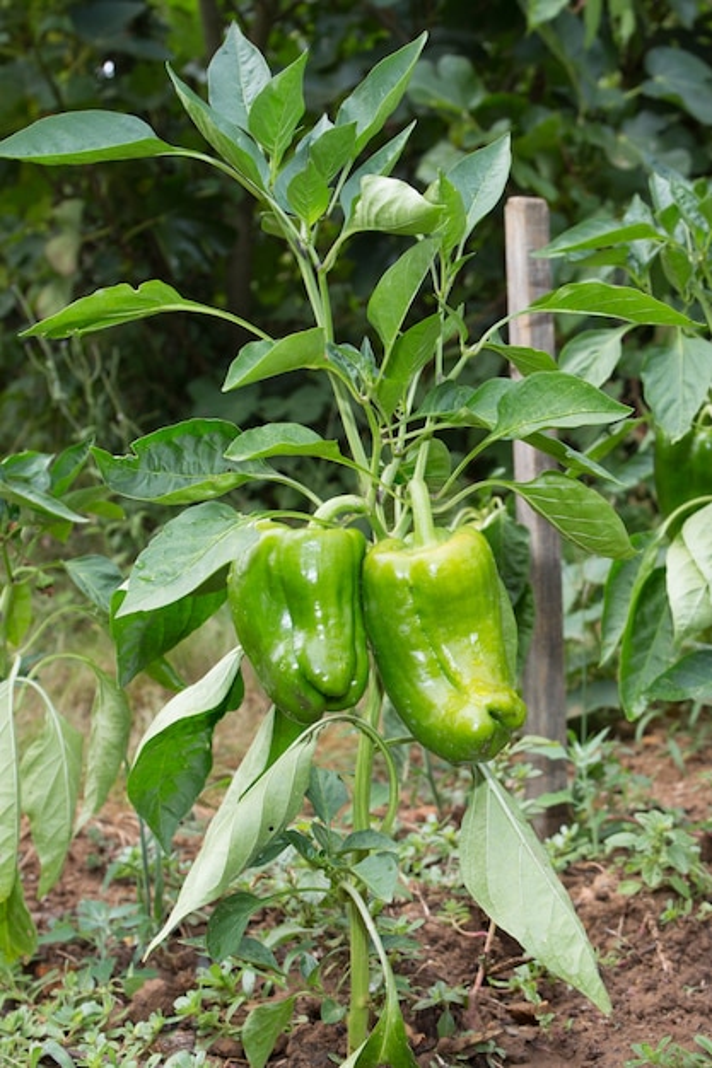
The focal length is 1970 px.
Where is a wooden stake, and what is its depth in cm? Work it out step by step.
Position in the image: (540, 529)
Endpoints: (525, 197), (550, 831)
Size in pixels = sqrt((550 - 525)^2 + (831 - 197)^2) = 634 px
Real size: about 39.9 cm
Distance from the camera = focal length * real size / size in pixels = 1970 * 39.9 / 634 = 124.0 cm
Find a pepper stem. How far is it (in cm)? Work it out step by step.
Position in the image: (420, 512)
Endpoints: (417, 478), (426, 545)
Size in pixels = sqrt((426 - 417)^2 + (545 - 478)^2) = 68 px
Real size: about 3.2 cm
Distance from the camera = focal length * real size / size in pixels = 1970 * 3.2 / 68 = 92.7 cm
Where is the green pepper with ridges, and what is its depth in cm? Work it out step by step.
Position in the image: (443, 642)
Endpoints: (415, 539), (475, 761)
Size in pixels = sqrt((475 - 415)^2 + (761 - 539)^2) = 230 px
Real size: about 10.7 cm
Distance from the camera = focal length * real size / size in pixels = 1970 * 10.7 / 230 = 91.6 cm
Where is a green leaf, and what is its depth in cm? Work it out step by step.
Position in the image: (525, 888)
Endpoints: (475, 771), (605, 1012)
Size in pixels = sqrt((605 - 475)^2 + (1012 - 771)^2) = 274 px
Real size: about 12.8 cm
Distance from the camera = focal length * real size / size in pixels = 1970 * 12.8 / 274 = 92.0 cm
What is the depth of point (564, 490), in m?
0.947
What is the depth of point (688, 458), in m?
1.186
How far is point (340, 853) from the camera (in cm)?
94.5
